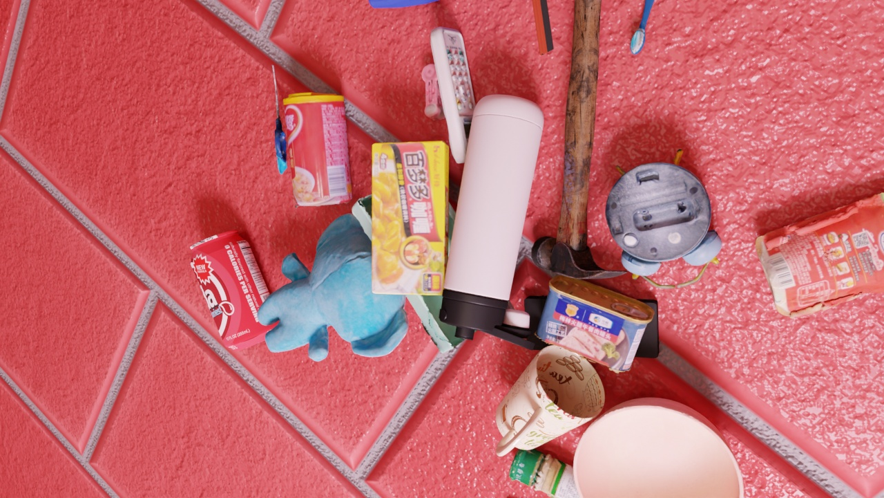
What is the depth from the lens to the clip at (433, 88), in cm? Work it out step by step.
Edges: (427, 64), (435, 119)
Real size across the view: about 5.7 cm
Size in the image = sqrt((435 - 427)^2 + (119 - 64)^2) = 56 px
Focal length: about 630 px
Distance from the camera = focal length * real size / size in the image = 630 * 5.7 / 56 = 64.1 cm
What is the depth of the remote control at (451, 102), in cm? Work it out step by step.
Edges: (438, 26), (463, 162)
Real size across the view: about 13.9 cm
Size in the image = sqrt((463 - 438)^2 + (162 - 26)^2) = 138 px
Distance from the camera = focal length * real size / size in the image = 630 * 13.9 / 138 = 63.5 cm
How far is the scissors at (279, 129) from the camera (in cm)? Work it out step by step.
Edges: (273, 65), (282, 173)
Real size across the view: about 12.4 cm
Size in the image = sqrt((282 - 273)^2 + (173 - 65)^2) = 108 px
Distance from the camera = focal length * real size / size in the image = 630 * 12.4 / 108 = 72.3 cm
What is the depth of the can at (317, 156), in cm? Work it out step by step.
Edges: (311, 92), (321, 205)
Real size across the view: about 12.8 cm
Size in the image = sqrt((321 - 311)^2 + (205 - 92)^2) = 113 px
Distance from the camera = focal length * real size / size in the image = 630 * 12.8 / 113 = 71.4 cm
